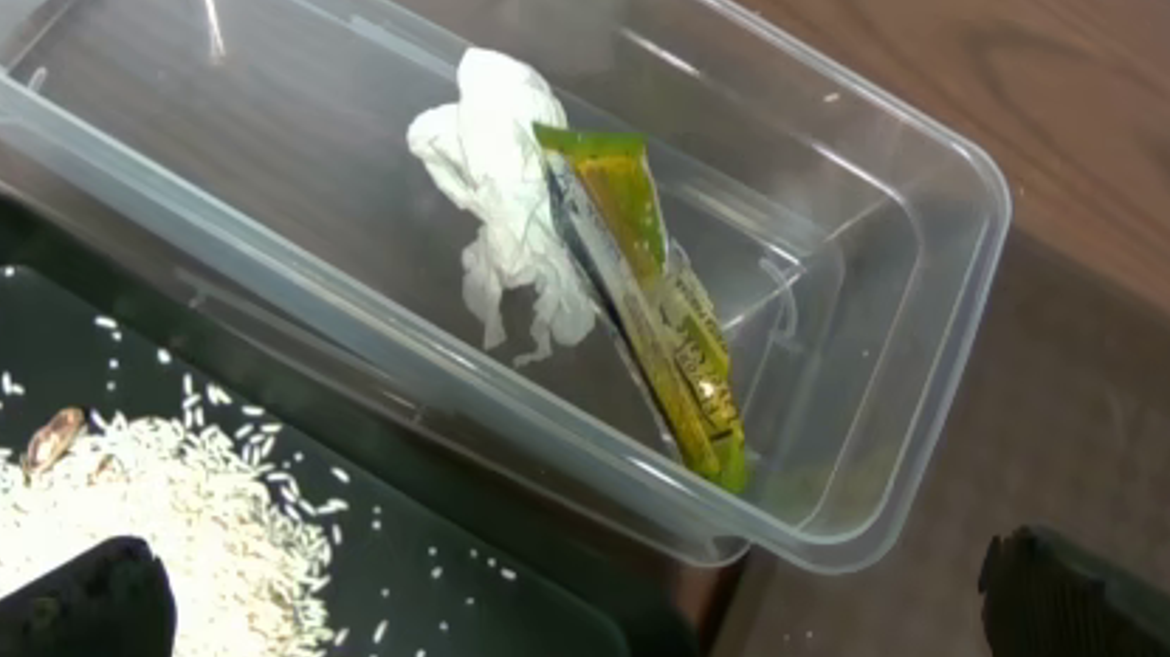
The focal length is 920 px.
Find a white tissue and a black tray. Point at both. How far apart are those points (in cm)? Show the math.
White tissue: at (472, 145), depth ~ 31.2 cm
Black tray: at (573, 627), depth ~ 29.8 cm
Offset across the image ~ 16.2 cm
Depth offset = 31.2 - 29.8 = 1.4 cm
Straight-line distance = sqrt(offset across the image**2 + depth offset**2) = sqrt(16.2**2 + 1.4**2) = 16.3 cm
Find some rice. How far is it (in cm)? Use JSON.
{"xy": [184, 497], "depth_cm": 28.7}
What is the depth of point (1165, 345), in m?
0.388
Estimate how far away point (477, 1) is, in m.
0.327
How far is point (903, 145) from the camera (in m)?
0.277
